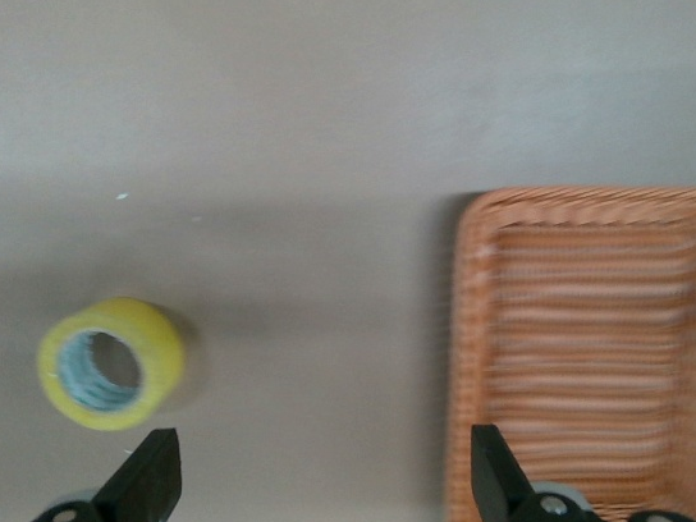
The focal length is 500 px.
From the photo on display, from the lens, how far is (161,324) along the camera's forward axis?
1.475 ft

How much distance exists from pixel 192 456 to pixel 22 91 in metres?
0.36

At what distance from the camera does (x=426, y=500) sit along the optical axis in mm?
474

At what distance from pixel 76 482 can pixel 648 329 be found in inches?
22.12

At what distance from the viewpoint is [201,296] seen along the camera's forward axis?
0.45m

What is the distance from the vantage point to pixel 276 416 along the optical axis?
0.47 meters

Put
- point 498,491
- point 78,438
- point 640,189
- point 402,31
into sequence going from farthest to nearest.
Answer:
point 78,438 > point 402,31 > point 640,189 > point 498,491

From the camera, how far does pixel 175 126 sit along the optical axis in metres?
0.42

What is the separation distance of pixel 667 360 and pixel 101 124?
540mm

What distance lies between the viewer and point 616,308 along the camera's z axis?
0.43 meters

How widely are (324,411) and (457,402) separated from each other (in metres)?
0.13

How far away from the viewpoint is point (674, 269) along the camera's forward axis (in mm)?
419

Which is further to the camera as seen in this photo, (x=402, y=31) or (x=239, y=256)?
(x=239, y=256)

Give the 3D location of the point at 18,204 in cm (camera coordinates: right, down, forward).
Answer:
(-29.5, -5.1, 44.6)

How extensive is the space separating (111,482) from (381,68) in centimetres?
36.6

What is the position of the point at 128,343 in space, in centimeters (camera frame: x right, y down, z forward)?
(-18.5, 6.9, 42.0)

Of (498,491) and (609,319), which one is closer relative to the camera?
(498,491)

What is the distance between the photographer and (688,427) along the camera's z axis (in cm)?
43.4

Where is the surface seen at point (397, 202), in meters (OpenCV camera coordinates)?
(0.043, -0.050, 0.426)

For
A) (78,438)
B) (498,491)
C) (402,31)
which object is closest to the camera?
(498,491)

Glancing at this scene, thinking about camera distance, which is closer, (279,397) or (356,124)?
(356,124)

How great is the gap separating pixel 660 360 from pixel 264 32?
17.62 inches

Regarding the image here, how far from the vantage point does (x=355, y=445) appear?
0.47m
